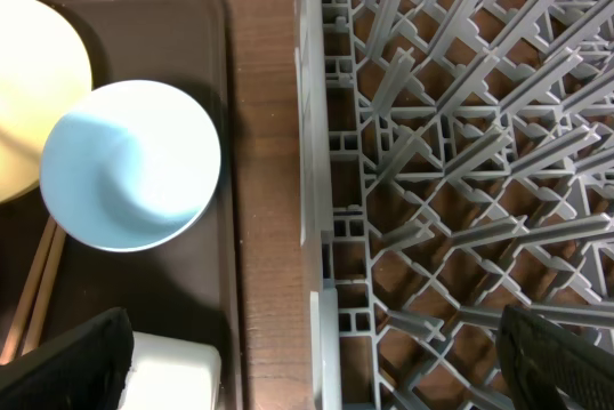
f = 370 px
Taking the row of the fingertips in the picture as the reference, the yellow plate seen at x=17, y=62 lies above it.
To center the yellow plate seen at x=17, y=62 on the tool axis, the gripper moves 9.5 in left and 2.0 in up.
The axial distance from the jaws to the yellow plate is 9.9 in.
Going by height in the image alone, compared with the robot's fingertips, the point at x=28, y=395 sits lower.
